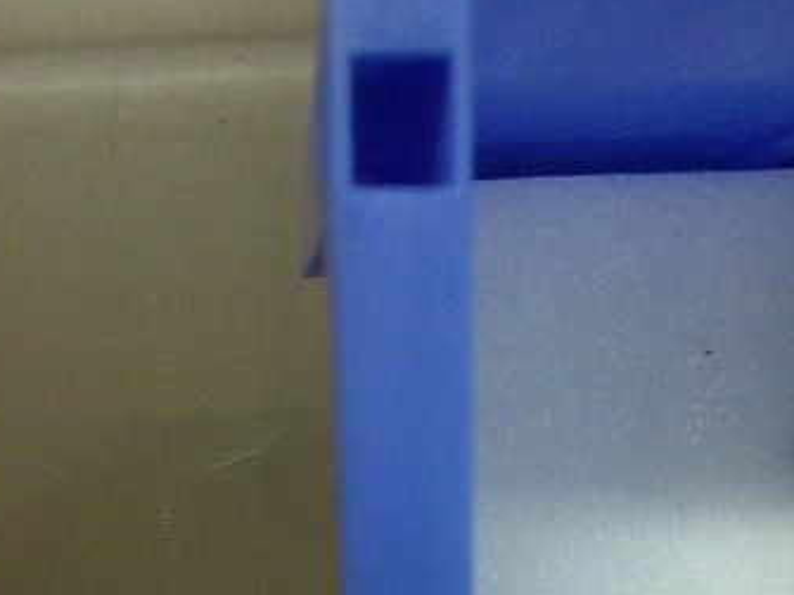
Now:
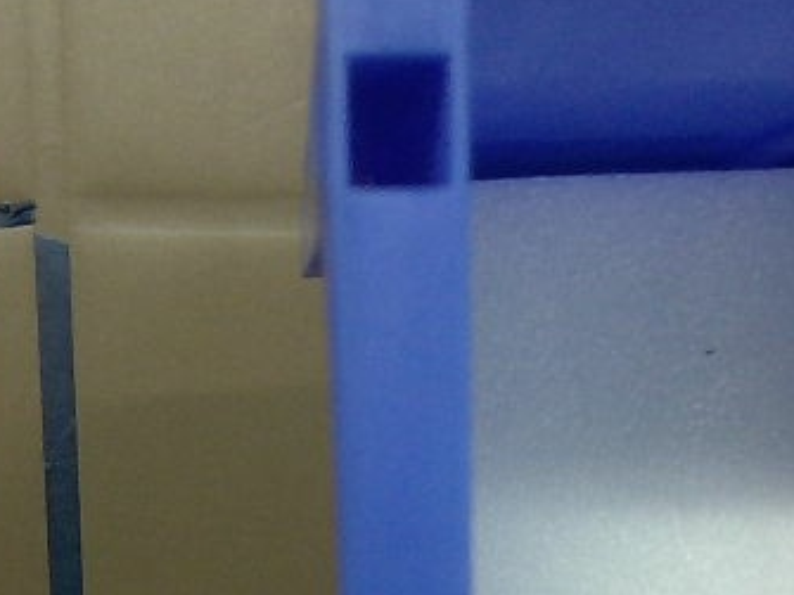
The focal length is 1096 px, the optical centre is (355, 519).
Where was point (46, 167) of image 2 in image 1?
out of view
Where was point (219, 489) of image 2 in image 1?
out of view
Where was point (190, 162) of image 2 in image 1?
out of view
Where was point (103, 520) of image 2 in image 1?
out of view
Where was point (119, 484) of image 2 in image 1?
out of view
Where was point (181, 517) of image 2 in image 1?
out of view
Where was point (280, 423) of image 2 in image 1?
out of view
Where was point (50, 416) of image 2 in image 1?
out of view
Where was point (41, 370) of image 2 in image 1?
out of view
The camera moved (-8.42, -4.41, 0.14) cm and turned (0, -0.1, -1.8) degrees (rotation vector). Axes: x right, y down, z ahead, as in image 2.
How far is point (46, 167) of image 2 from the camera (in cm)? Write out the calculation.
Same point in image 1: out of view, so can't triangulate
Depth ≈ 30.9 cm
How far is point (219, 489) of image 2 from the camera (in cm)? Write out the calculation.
Same point in image 1: out of view, so can't triangulate
Depth ≈ 32.0 cm
